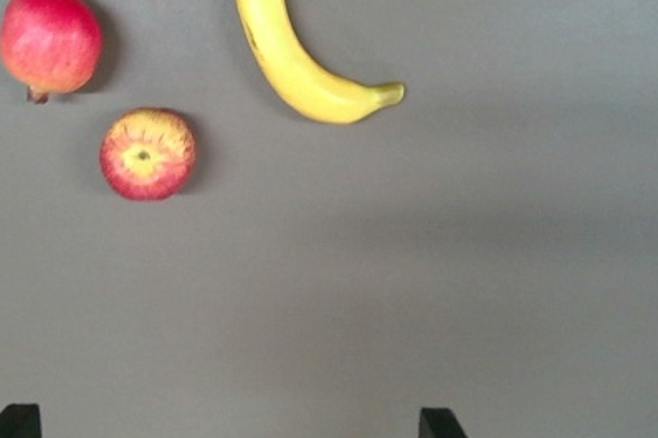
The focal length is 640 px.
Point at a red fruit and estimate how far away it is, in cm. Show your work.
Pixel: (50, 30)
Edges: (4, 63), (95, 17)
Apparent size = sqrt((95 - 4)^2 + (63 - 17)^2) = 102 px
Actual size: about 7.5 cm
Distance = focal length * actual size / apparent size = 640 * 7.5 / 102 = 47.1 cm
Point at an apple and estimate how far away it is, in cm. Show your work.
Pixel: (149, 146)
Edges: (100, 154), (195, 154)
Apparent size = 195 - 100 = 95 px
Actual size: about 7.3 cm
Distance = focal length * actual size / apparent size = 640 * 7.3 / 95 = 49.2 cm
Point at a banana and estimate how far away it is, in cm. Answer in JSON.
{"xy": [318, 93], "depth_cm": 49.7}
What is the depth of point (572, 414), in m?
0.594
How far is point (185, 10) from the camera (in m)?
0.522
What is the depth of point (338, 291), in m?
0.573
